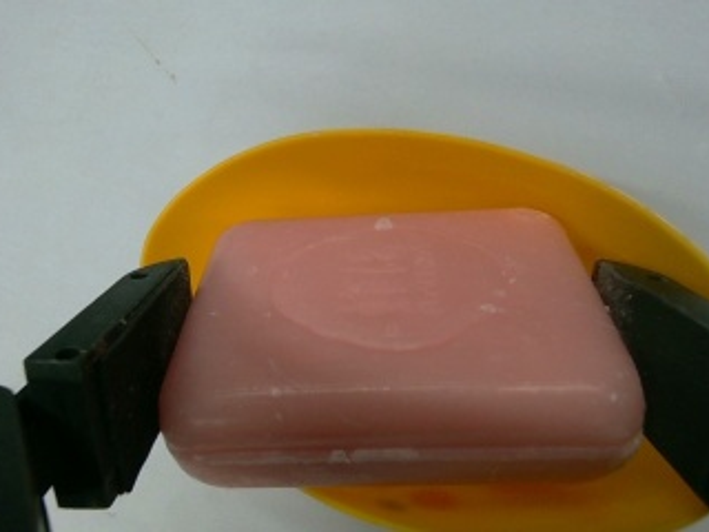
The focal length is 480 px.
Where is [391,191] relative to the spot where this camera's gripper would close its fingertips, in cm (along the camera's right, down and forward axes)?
(0.2, -2.6, 0.2)

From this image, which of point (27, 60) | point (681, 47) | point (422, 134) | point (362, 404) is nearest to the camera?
point (362, 404)

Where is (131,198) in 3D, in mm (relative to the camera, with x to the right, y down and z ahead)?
(-93, -28, 198)

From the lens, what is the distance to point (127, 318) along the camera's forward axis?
0.243 feet

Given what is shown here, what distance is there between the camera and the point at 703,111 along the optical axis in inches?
5.56

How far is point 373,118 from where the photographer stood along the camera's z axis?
174 millimetres

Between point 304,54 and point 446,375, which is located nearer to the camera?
point 446,375

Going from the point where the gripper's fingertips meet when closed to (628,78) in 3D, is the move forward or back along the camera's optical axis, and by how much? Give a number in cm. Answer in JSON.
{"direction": "forward", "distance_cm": 3.8}

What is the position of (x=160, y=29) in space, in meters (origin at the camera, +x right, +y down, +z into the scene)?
(-0.090, -0.109, 0.220)

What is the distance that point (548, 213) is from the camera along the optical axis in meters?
0.09

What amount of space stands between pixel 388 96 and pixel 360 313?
119 millimetres

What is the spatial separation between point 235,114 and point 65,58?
11.3cm

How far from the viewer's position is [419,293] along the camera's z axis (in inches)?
3.15

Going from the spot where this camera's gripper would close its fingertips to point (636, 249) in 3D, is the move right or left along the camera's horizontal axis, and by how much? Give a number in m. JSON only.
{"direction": "right", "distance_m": 0.041}

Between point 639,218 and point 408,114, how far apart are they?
0.320ft

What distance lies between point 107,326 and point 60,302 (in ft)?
0.50

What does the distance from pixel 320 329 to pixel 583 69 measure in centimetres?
13.4

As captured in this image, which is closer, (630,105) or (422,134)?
(422,134)

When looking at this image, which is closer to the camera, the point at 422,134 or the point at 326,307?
the point at 326,307

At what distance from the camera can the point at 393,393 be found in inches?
2.70

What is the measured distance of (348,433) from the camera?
0.07m

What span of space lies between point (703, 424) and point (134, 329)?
0.09 metres

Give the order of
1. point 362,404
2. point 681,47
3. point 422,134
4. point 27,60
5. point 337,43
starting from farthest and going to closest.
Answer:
point 27,60 > point 337,43 > point 681,47 > point 422,134 > point 362,404

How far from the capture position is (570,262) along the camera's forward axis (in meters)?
0.08

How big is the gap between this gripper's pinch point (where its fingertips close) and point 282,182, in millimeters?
40

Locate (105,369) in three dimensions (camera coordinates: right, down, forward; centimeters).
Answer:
(-3.5, 1.4, 6.6)

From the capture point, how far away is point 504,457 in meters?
0.07
